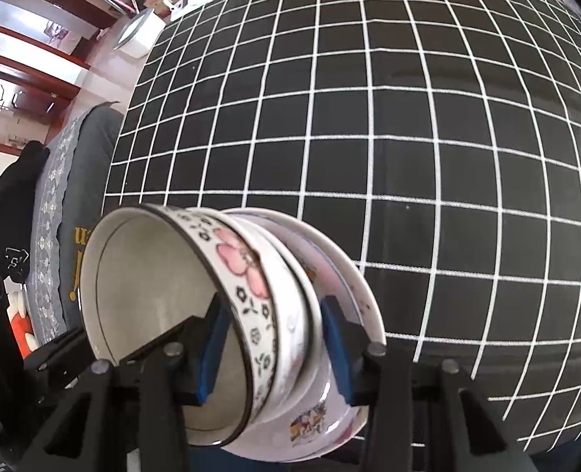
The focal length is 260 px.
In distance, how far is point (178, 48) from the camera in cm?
28.2

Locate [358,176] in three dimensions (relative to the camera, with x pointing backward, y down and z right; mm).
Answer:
(-178, -43, 50)

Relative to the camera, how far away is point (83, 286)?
9.8cm

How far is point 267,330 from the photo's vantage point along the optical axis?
3.16 inches

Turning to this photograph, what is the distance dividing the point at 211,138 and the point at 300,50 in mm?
128

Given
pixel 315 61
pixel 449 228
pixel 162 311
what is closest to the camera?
pixel 162 311

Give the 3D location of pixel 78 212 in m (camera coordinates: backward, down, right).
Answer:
(-0.428, -0.052, -0.474)

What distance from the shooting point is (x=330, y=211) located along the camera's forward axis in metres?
0.183

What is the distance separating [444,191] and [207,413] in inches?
7.80

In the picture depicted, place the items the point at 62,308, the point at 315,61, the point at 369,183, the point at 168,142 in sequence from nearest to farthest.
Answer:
1. the point at 369,183
2. the point at 315,61
3. the point at 168,142
4. the point at 62,308

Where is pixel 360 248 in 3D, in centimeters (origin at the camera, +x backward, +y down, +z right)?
(-17.3, 0.9, 4.9)

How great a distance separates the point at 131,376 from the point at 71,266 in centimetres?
56.6

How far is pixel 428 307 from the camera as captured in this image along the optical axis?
151 mm

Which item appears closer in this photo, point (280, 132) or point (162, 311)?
point (162, 311)

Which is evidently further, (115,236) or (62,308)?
(62,308)

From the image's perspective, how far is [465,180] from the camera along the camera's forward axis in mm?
148

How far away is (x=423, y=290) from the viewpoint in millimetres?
154

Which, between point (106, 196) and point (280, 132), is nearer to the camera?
point (280, 132)

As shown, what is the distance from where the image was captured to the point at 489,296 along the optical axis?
0.441 ft

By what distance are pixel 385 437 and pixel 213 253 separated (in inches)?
2.81

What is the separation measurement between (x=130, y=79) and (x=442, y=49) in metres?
1.674

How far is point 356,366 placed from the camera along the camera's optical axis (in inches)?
2.89

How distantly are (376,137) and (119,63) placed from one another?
2084 mm
